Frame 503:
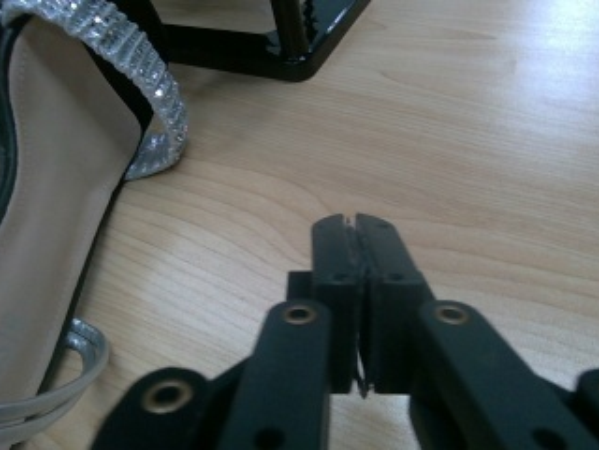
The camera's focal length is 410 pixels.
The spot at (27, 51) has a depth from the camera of 178 mm.
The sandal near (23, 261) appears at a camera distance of 161 mm.
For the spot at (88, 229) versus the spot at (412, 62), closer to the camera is the spot at (88, 229).
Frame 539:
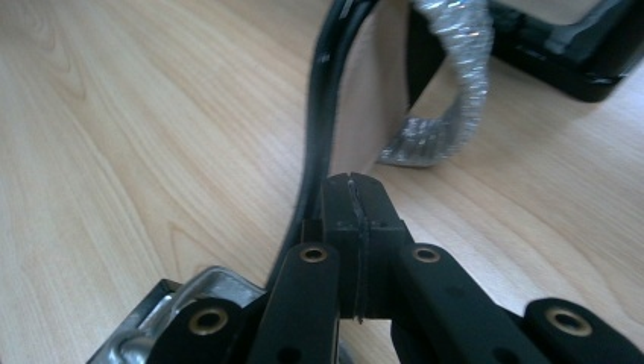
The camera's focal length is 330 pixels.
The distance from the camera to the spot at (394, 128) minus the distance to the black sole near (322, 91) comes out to 58 mm.
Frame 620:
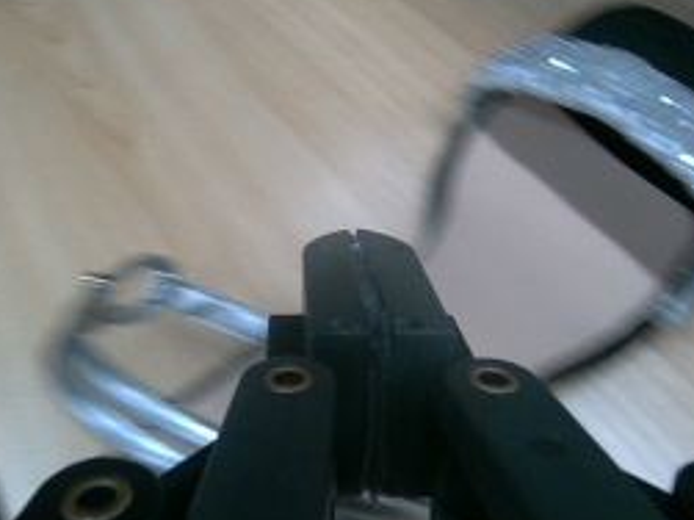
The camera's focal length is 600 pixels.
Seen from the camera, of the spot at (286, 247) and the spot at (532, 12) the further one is the spot at (532, 12).
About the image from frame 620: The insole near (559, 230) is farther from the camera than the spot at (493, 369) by 130 mm.
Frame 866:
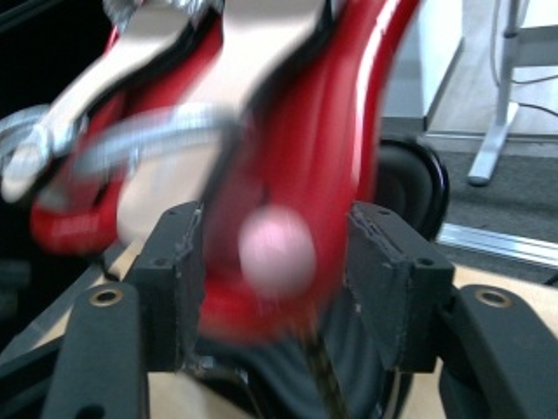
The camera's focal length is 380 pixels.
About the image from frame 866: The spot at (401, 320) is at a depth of 77 mm.
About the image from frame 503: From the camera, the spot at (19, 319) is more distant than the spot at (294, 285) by 66 mm.
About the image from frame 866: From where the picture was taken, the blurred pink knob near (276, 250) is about 157 mm away.
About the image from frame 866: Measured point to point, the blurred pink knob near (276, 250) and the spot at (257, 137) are 77 mm apart.
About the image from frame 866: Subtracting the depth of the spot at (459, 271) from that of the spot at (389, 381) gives -162 mm.
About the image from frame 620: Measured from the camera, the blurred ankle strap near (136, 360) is 203 mm away.
